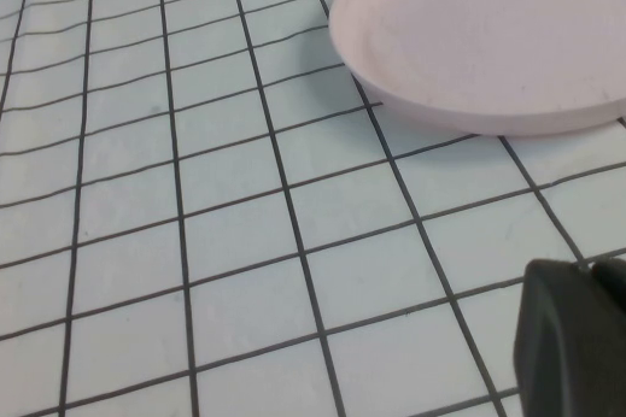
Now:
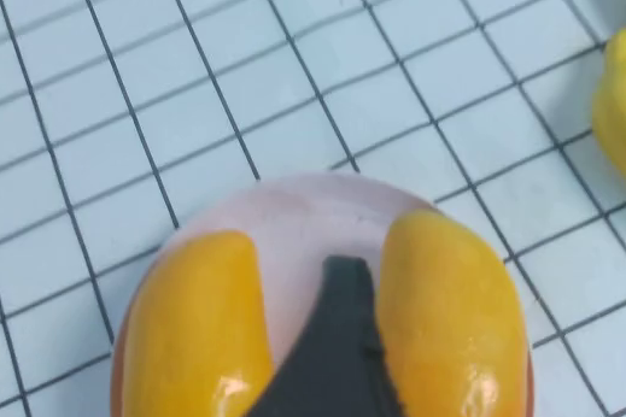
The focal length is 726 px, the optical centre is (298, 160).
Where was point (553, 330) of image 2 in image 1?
out of view
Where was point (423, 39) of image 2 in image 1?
out of view
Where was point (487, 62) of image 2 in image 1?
out of view
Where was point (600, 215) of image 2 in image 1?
out of view
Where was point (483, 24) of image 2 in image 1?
out of view
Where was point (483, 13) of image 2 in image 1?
out of view
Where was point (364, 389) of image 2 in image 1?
on the gripper
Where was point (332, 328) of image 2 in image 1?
on the gripper
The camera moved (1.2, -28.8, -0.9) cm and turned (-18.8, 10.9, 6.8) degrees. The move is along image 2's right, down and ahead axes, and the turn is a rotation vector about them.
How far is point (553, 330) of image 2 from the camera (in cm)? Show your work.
Match in image 1: out of view, so can't triangulate
Depth by eye ~ 32.8 cm
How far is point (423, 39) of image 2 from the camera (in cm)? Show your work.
Match in image 1: out of view, so can't triangulate
Depth by eye ~ 39.8 cm
